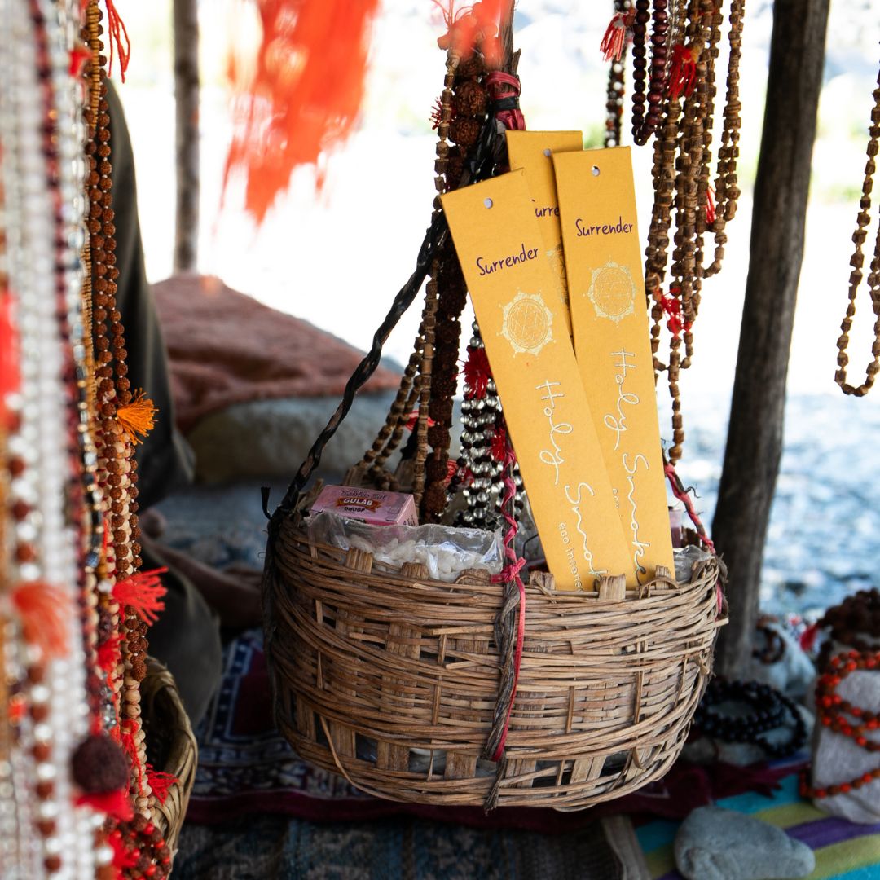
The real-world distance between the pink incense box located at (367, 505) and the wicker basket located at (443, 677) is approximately 114 mm.
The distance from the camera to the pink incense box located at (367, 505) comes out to 828 mm.
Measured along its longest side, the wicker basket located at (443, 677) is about 232 mm.
